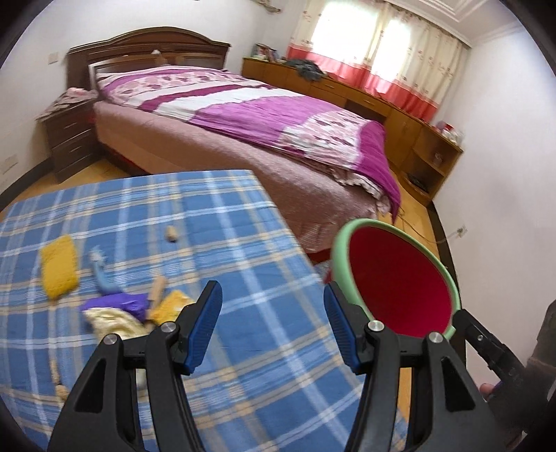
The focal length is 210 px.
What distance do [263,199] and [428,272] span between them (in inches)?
13.52

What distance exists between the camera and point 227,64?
2334 mm

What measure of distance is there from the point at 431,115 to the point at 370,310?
127.81 inches

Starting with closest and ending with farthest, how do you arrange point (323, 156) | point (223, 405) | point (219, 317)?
point (223, 405), point (219, 317), point (323, 156)

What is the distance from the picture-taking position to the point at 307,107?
1.34m

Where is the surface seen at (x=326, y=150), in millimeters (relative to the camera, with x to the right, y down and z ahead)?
(177, -275, 688)

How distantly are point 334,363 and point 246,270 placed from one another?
0.15m

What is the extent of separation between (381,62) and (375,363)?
137.17 inches

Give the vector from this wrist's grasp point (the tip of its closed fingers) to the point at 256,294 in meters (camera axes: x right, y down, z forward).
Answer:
(-0.022, 0.038, 0.103)

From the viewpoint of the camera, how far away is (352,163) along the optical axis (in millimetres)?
657

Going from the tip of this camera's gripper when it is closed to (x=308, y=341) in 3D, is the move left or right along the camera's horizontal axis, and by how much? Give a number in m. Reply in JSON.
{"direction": "right", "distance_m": 0.035}

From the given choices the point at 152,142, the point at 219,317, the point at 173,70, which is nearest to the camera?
the point at 219,317

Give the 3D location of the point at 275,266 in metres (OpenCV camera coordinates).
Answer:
(0.000, 0.046, 0.271)

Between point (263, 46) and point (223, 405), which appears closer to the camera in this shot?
point (223, 405)

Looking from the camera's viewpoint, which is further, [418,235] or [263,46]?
[263,46]

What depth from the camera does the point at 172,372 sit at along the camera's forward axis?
0.169 ft

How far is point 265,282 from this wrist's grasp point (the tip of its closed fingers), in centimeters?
12.2

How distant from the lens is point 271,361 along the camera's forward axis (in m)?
0.18

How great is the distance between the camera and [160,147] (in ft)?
2.73

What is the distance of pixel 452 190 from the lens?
152.7cm

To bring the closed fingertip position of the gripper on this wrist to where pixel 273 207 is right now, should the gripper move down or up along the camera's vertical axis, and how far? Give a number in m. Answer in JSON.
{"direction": "up", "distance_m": 0.073}

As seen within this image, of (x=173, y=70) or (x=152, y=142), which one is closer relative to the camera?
(x=152, y=142)

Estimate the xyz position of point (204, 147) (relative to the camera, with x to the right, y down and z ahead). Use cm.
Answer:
(-27.1, -31.4, 74.4)

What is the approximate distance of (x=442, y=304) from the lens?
271 millimetres

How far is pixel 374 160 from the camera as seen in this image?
0.69m

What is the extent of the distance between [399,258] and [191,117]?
94.3 cm

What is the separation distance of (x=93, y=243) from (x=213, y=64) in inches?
111.40
